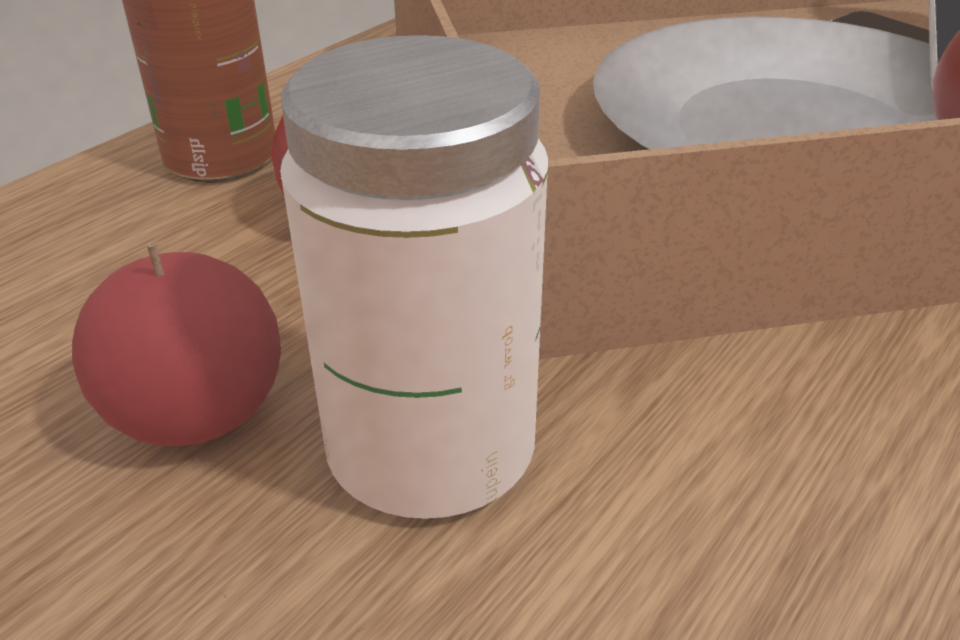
width of the jar? No need to be exact.
6 centimetres.
How long is the jar please? No need to be exact.
13 centimetres.
Which has more distance from the camera: the plate or the jar?
The plate.
